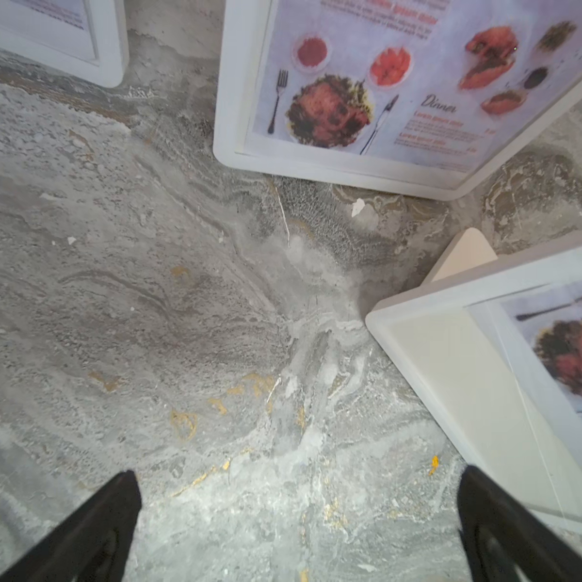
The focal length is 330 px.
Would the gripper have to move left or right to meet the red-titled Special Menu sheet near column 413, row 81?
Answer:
right
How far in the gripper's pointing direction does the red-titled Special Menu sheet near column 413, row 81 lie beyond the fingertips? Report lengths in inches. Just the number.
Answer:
4.0
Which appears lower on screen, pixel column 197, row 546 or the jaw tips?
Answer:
pixel column 197, row 546
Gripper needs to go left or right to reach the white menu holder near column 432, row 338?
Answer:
right
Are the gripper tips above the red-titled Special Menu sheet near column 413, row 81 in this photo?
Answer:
no
